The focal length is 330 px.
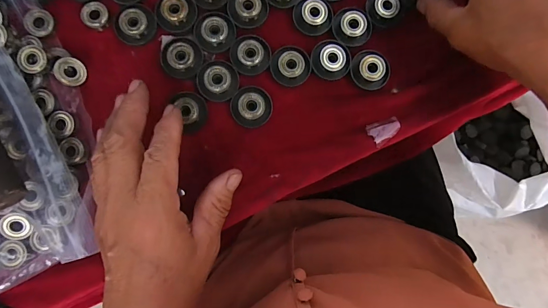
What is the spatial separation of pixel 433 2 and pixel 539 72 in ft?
0.310

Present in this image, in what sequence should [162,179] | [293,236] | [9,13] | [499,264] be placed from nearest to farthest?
[162,179]
[9,13]
[293,236]
[499,264]

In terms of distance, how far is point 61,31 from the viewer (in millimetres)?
261

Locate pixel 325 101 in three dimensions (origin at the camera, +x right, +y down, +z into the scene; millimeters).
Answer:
(42, -43, 270)

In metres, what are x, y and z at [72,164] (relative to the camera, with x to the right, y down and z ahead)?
(-0.152, 0.008, 0.246)

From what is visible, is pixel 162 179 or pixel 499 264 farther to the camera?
pixel 499 264

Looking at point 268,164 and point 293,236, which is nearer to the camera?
point 268,164

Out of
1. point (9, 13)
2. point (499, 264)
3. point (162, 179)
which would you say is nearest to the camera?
point (162, 179)

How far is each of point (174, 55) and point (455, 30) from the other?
0.684 ft

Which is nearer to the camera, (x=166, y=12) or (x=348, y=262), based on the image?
(x=166, y=12)

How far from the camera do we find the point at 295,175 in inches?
10.56

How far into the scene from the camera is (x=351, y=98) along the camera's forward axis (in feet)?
0.883

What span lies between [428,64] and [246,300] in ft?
0.842

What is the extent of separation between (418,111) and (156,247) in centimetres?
22.7

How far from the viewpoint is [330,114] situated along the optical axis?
26.9 centimetres

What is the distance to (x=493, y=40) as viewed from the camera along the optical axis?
0.686 ft

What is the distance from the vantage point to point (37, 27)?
10.07 inches

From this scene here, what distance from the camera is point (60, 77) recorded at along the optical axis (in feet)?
0.814

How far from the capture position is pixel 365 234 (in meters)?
0.330

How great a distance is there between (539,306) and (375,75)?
1.073 metres

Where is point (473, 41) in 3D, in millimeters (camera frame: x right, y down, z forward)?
(136, -77, 223)

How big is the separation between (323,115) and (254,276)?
161mm

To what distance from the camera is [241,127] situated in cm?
26.6
